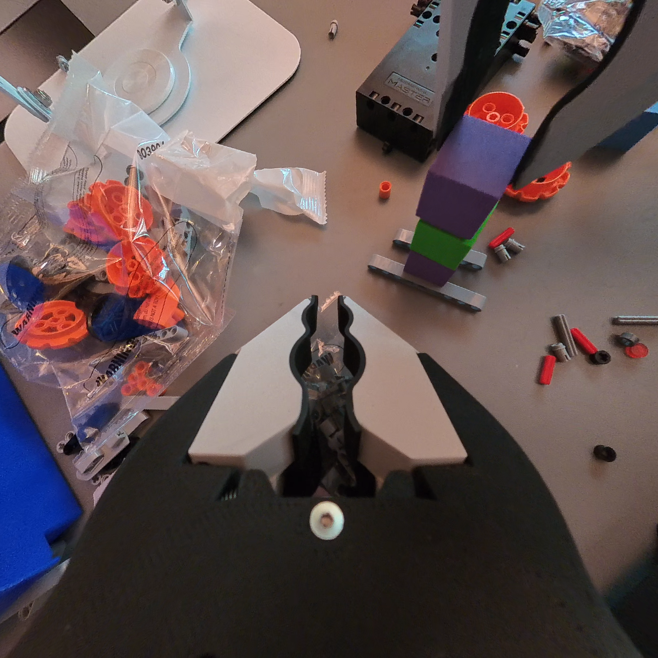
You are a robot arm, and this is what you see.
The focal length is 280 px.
Between the spot at pixel (260, 389) and the spot at pixel (129, 395), the nearer to the camera turns out to be the spot at pixel (260, 389).
Of the spot at pixel (175, 333) and the spot at pixel (457, 612), the one farther from the camera is the spot at pixel (175, 333).
Measured from the camera, the spot at pixel (573, 246) is 0.163 metres away.
Looking through the camera, the spot at pixel (162, 317) is about 0.171 metres away.
The picture puts the spot at pixel (314, 178) at a depth of 0.189 metres.
